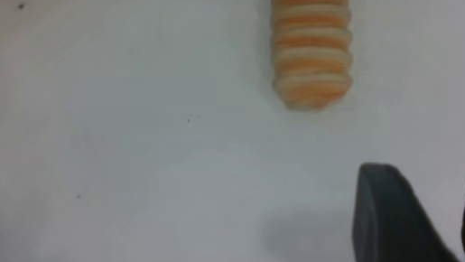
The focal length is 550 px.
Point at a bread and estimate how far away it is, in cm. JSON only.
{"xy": [311, 22], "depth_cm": 42.3}
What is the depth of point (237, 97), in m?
0.45
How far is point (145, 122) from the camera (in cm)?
44.4
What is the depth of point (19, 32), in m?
0.47
